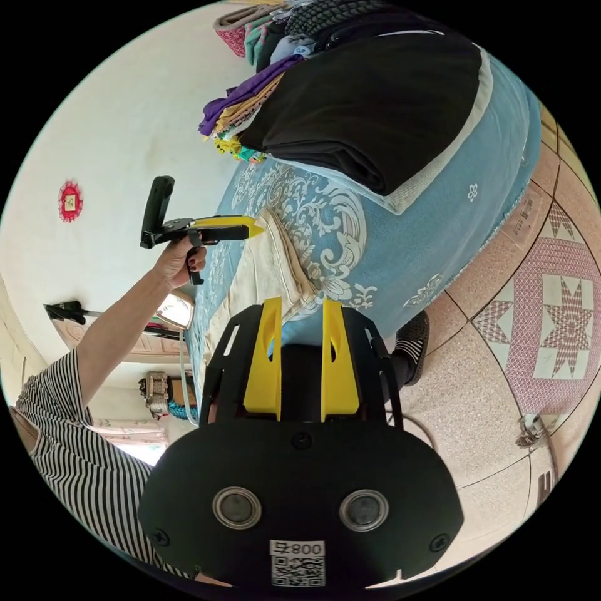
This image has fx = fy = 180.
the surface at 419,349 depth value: 62.0 cm
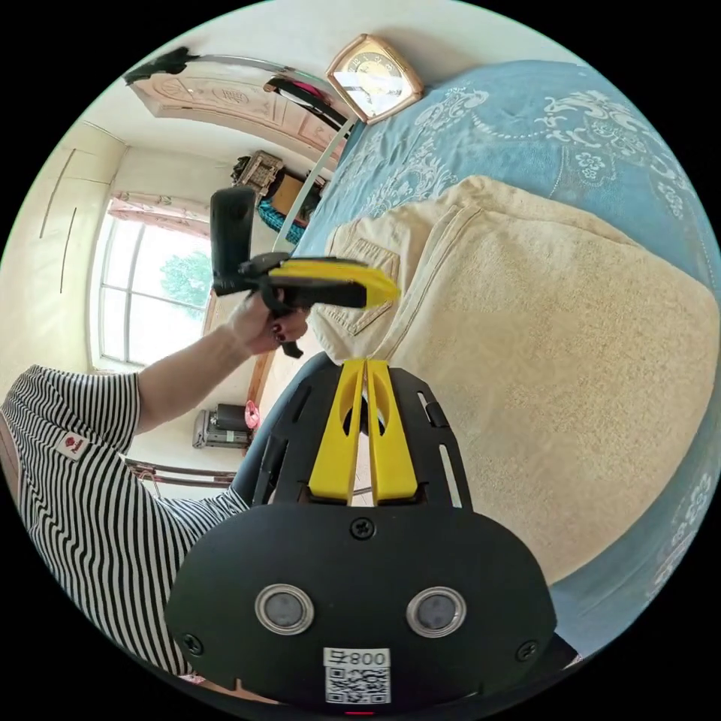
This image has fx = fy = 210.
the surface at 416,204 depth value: 29.8 cm
